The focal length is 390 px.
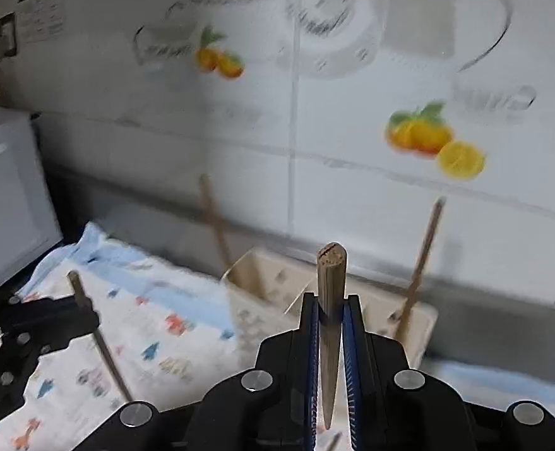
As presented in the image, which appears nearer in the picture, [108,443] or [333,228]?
[108,443]

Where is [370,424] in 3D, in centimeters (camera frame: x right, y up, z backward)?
(1.7, -3.8, -6.5)

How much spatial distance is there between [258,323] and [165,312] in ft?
0.700

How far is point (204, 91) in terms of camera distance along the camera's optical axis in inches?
17.14

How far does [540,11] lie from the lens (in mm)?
232

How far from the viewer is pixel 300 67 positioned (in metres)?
0.366

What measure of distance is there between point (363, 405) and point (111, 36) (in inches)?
21.58

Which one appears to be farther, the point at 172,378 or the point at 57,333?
the point at 172,378

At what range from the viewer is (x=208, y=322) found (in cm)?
51.1

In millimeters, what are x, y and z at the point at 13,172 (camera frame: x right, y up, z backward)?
(-427, 77, -514)

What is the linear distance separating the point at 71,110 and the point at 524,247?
0.690 metres

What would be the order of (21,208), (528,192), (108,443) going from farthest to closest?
(21,208) > (528,192) > (108,443)

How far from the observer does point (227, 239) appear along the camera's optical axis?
49.6 centimetres

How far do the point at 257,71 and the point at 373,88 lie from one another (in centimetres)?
12.6

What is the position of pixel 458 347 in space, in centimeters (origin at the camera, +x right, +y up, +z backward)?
(21.4, -15.0, -41.7)

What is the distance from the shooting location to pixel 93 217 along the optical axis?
2.099ft

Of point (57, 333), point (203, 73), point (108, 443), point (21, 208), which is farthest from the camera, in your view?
point (21, 208)

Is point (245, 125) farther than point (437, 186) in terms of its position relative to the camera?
Yes

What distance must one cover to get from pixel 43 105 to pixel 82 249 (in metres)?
0.280

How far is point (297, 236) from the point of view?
0.479 metres

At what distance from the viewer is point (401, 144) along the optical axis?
359 mm

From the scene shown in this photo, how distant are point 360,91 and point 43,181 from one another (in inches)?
20.95

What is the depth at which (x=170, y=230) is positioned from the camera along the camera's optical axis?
54.3 cm
